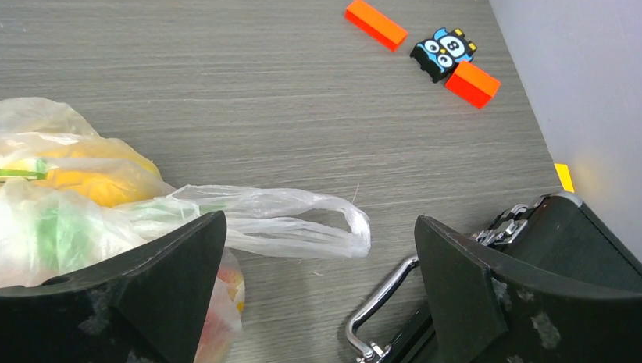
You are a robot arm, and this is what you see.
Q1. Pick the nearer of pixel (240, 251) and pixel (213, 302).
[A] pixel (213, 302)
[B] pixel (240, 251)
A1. A

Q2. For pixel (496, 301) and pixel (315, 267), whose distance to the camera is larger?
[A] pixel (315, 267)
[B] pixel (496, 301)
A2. A

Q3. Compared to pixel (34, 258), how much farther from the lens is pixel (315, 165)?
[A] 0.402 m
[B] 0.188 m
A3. B

